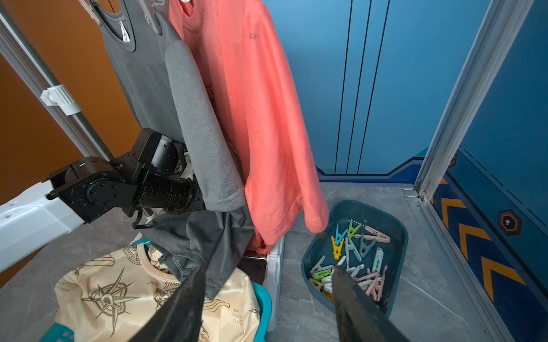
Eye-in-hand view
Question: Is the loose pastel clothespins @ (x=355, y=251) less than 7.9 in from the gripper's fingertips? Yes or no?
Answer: no

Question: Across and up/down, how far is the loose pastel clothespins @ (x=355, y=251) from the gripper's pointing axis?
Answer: 8.1 in right, then 11.3 in down

